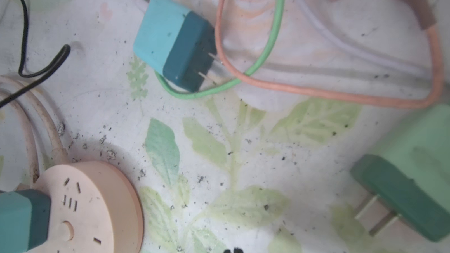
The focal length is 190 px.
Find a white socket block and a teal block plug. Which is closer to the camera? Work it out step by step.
White socket block: at (91, 248), depth: about 14.2 cm
Teal block plug: at (175, 42), depth: about 11.4 cm
Depths: 11.4 < 14.2
Closer to the camera: teal block plug
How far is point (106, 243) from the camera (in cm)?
13.8
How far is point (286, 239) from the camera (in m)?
0.126
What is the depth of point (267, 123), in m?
0.126
